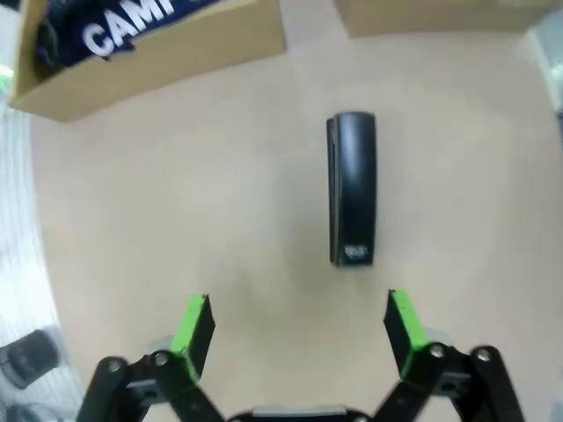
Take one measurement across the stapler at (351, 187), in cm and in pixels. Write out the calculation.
Real size ~ 11.0 cm
Edge pixels: (350, 111), (354, 266)
Size in the image = sqrt((354 - 350)**2 + (266 - 111)**2) = 155 px
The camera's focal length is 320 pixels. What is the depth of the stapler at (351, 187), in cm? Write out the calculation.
Distance from the camera = focal length * real size / size in the image = 320 * 11.0 / 155 = 22.7 cm
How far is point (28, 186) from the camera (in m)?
0.413
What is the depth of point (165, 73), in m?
0.240
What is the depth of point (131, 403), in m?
0.082
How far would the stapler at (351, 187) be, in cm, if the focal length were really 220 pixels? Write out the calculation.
Distance from the camera = focal length * real size / size in the image = 220 * 11.0 / 155 = 15.6 cm
